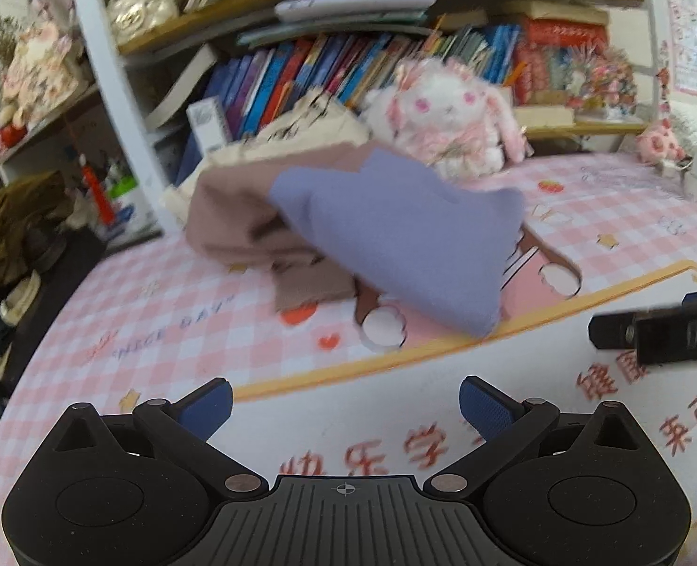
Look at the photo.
[request] Along the viewing direction, how far away is the pink-and-white checked printed table mat at <167, 300>? (Unit: cm)
[reply] 37.3 centimetres.
[request] Distance, the crumpled dusty-pink fabric garment at <237, 215> to the pink-and-white checked printed table mat at <167, 300>? (Unit: cm)
[reply] 14.9 centimetres.
[request] Estimate how far point <115, 367> lies from the lavender-purple soft cloth garment at <393, 233> in the physical scene. (Unit: cm)
[reply] 30.3 centimetres.
[request] From where the camera is, is the lavender-purple soft cloth garment at <393, 233> the more distant one compared to the crumpled dusty-pink fabric garment at <237, 215>? Answer yes or no.
[reply] No.
[request] Tell me how far into the scene point <115, 367> sits, measured from the camera. (Unit: cm)
[reply] 29.8 centimetres.
[request] how far away is point <472, 445> from the camera in this shot
(Unit: cm)
[reply] 17.7 centimetres.
